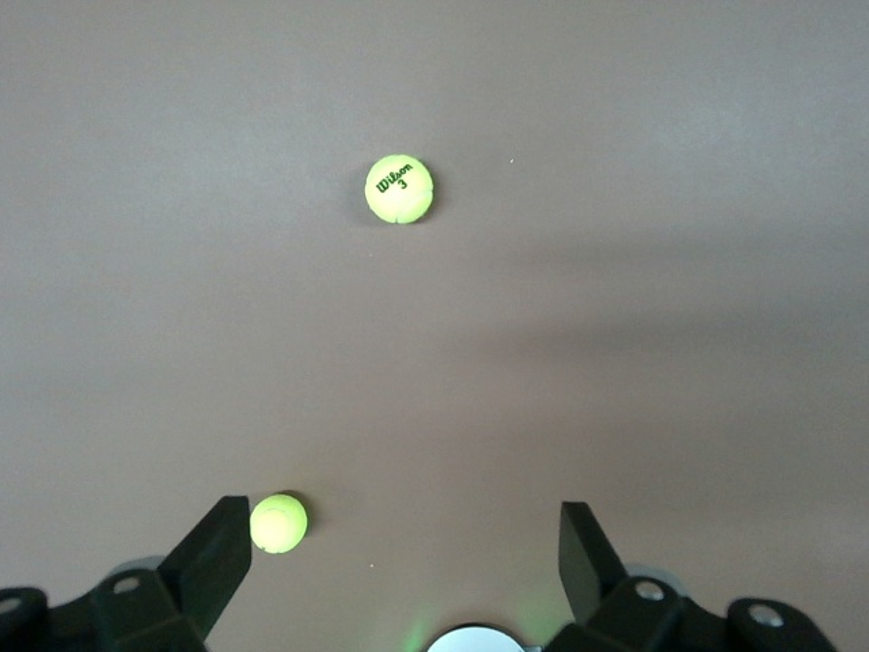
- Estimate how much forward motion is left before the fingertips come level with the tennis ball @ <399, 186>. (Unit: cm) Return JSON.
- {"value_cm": 36.4}
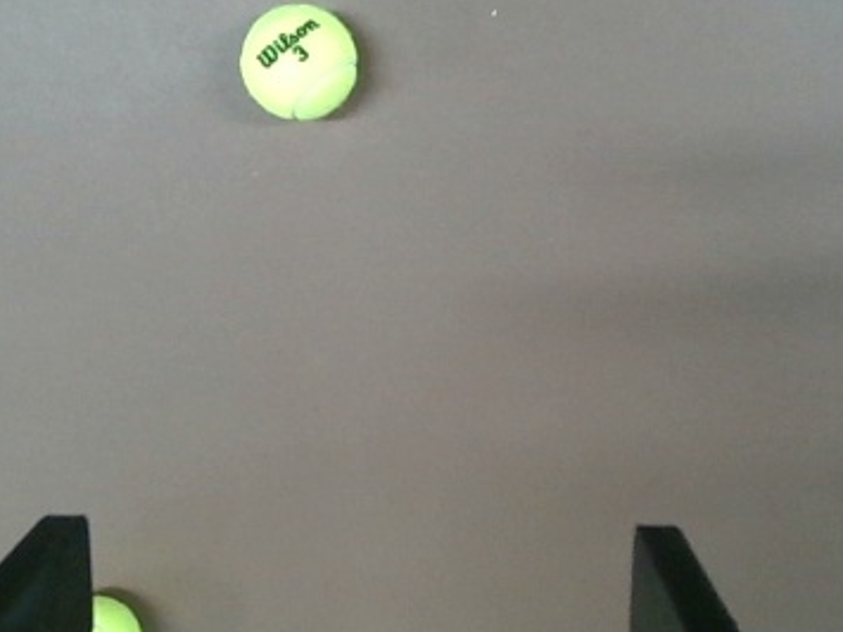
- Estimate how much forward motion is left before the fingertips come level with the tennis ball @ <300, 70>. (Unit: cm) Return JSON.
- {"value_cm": 37.4}
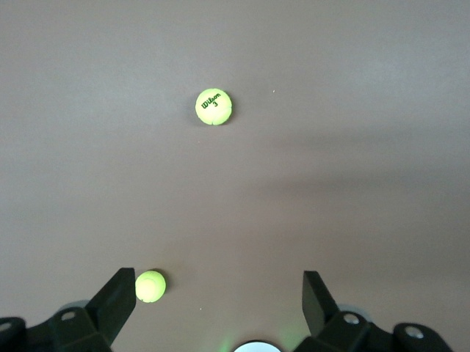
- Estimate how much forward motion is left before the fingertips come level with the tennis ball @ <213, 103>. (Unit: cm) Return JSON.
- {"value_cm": 37.0}
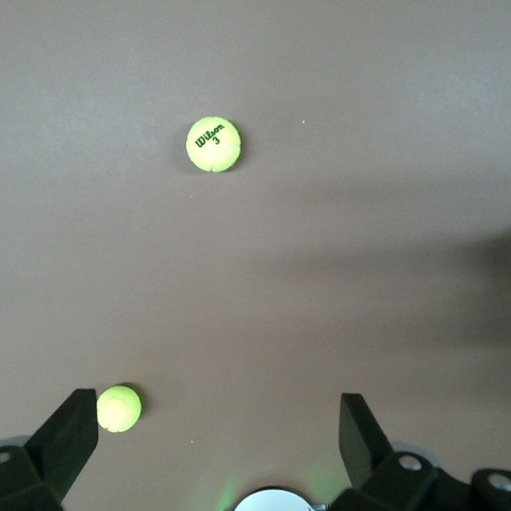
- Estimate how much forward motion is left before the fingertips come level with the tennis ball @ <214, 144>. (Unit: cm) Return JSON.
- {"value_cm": 35.5}
